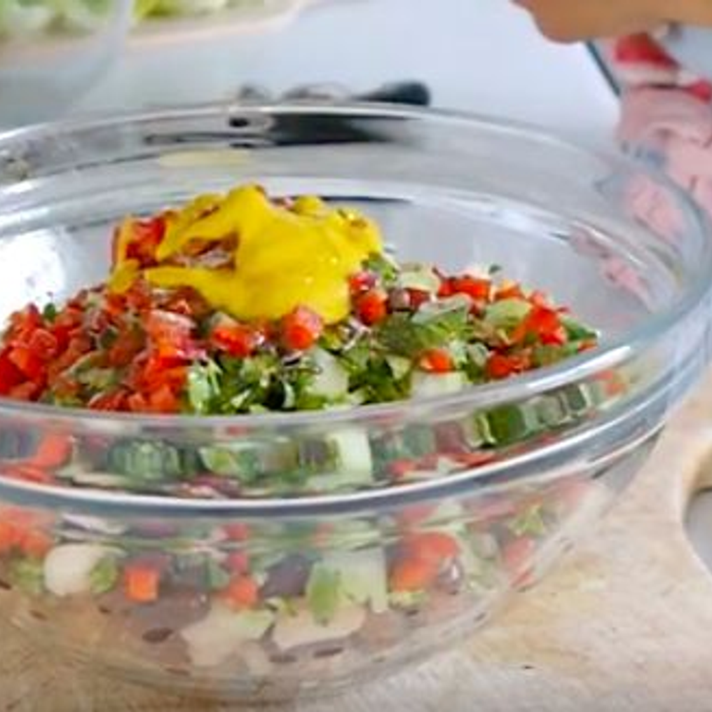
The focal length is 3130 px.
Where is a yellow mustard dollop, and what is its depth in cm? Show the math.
Location: (270, 253)
Edge pixels: (128, 266), (381, 252)
Apparent size = √((381 − 128)² + (266 − 252)²) = 253 px
Real size ≈ 7.3 cm
Depth = focal length × real size / apparent size = 3130 × 7.3 / 253 = 90.3 cm
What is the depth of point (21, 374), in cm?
91.6
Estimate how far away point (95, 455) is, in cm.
82.1
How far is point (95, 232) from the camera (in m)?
1.065
